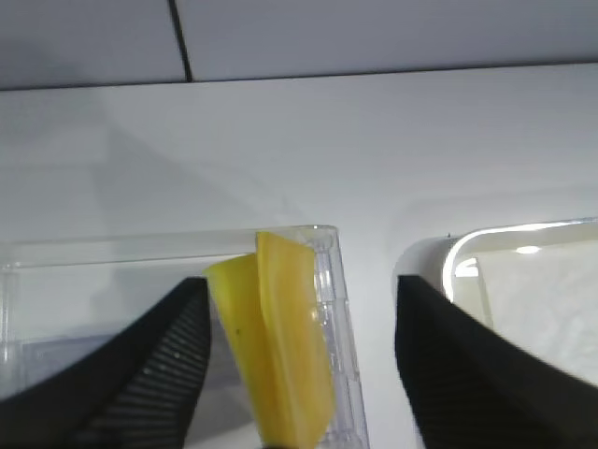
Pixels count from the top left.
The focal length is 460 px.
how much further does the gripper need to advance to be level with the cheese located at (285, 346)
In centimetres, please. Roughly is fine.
5 centimetres or so.
